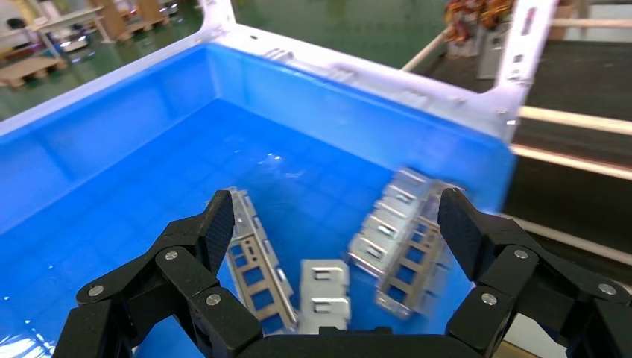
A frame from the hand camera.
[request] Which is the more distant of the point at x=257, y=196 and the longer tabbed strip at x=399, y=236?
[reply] the point at x=257, y=196
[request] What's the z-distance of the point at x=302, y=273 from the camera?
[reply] 0.256 m
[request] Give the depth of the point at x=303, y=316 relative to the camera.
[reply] 0.234 m
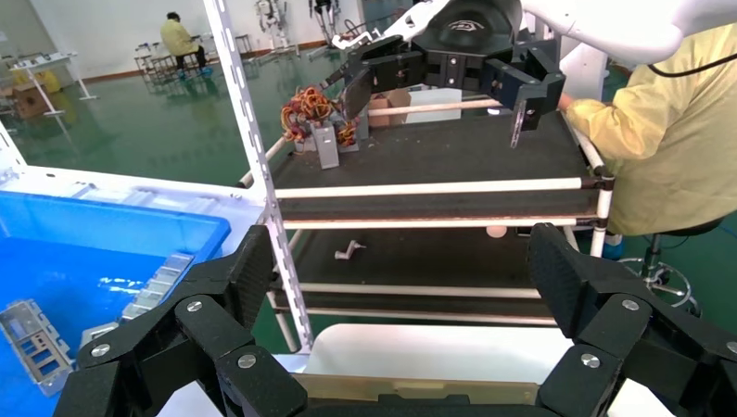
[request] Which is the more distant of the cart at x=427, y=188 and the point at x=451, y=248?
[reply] the point at x=451, y=248
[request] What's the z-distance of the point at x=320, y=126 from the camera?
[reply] 1.475 m
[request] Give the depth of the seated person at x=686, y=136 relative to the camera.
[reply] 0.909 m
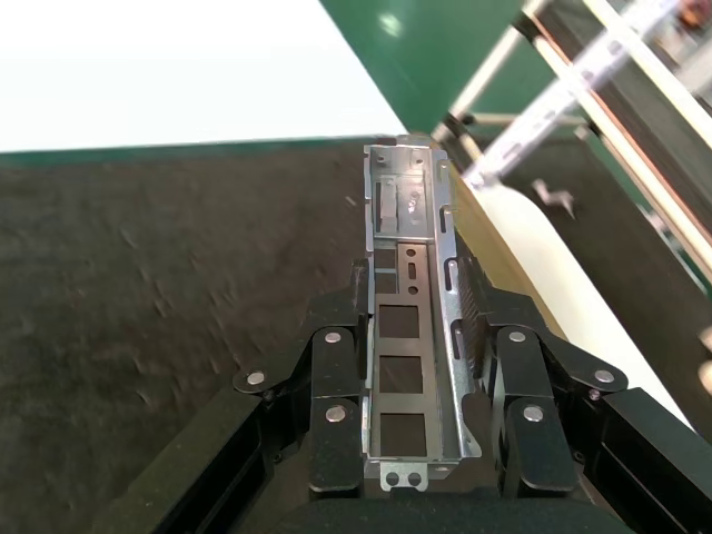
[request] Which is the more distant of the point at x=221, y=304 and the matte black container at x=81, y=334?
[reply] the point at x=221, y=304
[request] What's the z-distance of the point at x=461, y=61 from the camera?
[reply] 2.015 m
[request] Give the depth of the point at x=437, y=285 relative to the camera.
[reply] 0.165 m
